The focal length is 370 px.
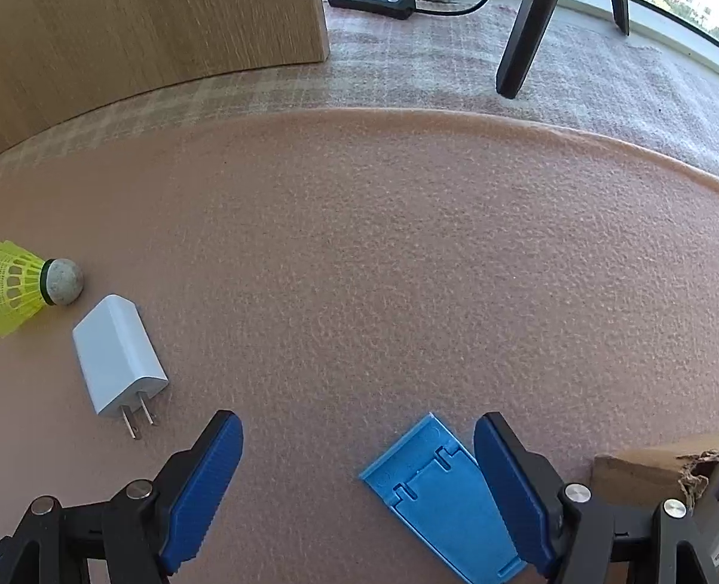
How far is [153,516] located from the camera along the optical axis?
0.202 ft

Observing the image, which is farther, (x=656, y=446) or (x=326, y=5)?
(x=326, y=5)

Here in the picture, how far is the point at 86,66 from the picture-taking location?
19.0 centimetres

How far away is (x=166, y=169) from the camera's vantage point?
190 millimetres

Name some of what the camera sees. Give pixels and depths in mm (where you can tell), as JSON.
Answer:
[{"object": "tripod leg", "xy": [534, 6]}, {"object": "power strip", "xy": [369, 0], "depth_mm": 215}, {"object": "white charger plug", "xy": [118, 364], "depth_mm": 130}, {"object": "flat blue phone stand", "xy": [438, 507], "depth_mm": 118}, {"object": "open cardboard box", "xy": [647, 472], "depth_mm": 78}, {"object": "yellow shuttlecock", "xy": [14, 289]}]

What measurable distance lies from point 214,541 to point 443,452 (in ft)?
0.349

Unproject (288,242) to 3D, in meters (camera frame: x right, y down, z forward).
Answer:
(-0.032, -0.023, 0.163)

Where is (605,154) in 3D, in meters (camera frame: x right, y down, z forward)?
(0.136, -0.079, 0.161)

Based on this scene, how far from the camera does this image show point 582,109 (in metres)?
0.176

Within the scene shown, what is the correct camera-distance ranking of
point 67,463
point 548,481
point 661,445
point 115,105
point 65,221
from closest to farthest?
point 548,481, point 661,445, point 67,463, point 65,221, point 115,105

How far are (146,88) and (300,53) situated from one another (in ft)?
0.422

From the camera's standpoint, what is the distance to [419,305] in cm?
14.7

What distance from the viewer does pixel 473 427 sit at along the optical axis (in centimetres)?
13.0

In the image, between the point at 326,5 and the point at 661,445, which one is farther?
the point at 326,5

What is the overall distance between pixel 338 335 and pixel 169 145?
0.163 m

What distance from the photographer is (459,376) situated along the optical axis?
137 mm

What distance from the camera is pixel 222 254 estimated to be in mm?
166

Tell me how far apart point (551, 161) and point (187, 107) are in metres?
0.226
